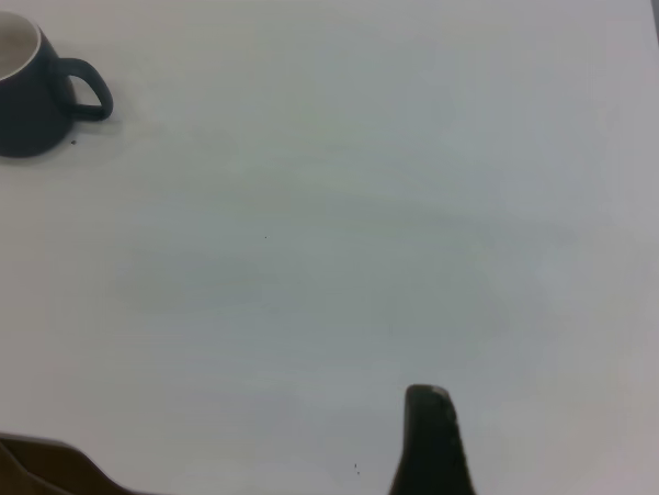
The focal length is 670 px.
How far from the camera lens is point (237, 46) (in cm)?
63.1

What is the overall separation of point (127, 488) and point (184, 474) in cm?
3.7

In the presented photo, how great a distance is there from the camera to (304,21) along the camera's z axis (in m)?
0.650

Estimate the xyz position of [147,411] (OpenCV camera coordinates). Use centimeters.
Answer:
(-12.5, 11.3, 46.0)

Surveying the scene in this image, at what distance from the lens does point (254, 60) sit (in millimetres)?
623

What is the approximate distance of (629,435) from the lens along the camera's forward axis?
0.463 meters

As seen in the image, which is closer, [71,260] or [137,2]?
[71,260]

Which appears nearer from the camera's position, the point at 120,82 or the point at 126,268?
the point at 126,268

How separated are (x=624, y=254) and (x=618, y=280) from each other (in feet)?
0.082

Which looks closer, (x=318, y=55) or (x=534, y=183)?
(x=534, y=183)

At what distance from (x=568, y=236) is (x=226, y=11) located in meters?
0.383

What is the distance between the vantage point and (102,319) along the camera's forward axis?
19.38 inches

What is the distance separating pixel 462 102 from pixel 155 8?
310mm

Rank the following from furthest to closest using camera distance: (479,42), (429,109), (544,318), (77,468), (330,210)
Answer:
1. (479,42)
2. (429,109)
3. (330,210)
4. (544,318)
5. (77,468)

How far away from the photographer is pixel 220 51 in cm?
62.8

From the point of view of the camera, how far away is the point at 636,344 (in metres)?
0.496

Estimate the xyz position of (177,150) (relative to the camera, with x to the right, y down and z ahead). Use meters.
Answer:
(-0.130, -0.083, 0.569)

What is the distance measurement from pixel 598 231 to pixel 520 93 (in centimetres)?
15.0

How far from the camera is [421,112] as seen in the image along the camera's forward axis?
59.8 cm

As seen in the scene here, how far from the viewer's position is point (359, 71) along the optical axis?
0.620m

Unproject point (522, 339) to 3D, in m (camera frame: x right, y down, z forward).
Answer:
(0.142, 0.068, 0.494)

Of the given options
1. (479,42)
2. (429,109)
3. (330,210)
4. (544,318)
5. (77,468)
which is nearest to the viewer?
(77,468)

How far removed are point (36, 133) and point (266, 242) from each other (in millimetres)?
207
